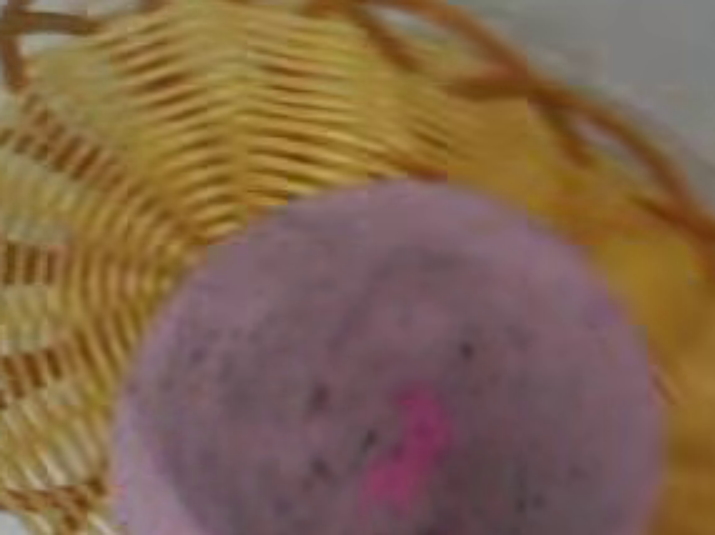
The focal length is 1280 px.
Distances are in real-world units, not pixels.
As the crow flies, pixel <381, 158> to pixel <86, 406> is seven centimetres.
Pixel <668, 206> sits twenty centimetres from the camera.
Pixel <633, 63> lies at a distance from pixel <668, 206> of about two centimetres.
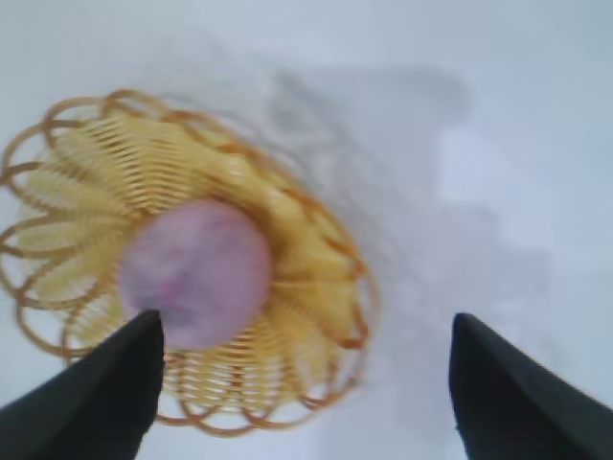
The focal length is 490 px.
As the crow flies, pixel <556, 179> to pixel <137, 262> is eighteen centimetres.
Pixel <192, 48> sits twenty-two centimetres from the camera.
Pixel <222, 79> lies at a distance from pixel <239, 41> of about two centimetres.
